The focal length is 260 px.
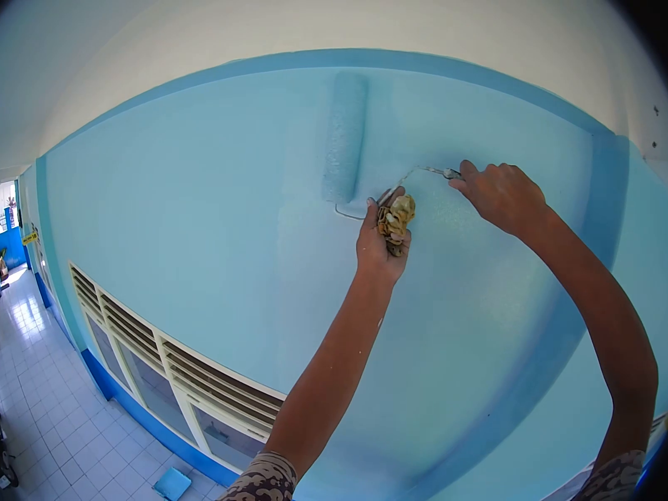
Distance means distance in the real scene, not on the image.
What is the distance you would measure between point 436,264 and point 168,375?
1.259m

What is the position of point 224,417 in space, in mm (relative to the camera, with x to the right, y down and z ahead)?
(-484, 765, 912)

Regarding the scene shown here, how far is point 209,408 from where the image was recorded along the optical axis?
926mm

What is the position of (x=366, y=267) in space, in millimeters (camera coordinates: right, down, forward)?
(44, 24, 349)

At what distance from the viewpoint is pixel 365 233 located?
0.373 m

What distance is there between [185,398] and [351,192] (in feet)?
4.139

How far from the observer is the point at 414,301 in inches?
20.44

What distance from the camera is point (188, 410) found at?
40.23 inches

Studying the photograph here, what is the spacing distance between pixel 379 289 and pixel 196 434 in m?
1.637

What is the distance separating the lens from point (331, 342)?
31.5cm

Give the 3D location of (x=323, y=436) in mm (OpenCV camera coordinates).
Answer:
(-8, 247, 278)

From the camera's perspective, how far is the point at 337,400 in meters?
0.290

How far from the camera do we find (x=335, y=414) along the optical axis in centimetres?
28.9

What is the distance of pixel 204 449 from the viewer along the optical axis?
1.208 m

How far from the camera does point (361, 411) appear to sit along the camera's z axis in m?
0.616
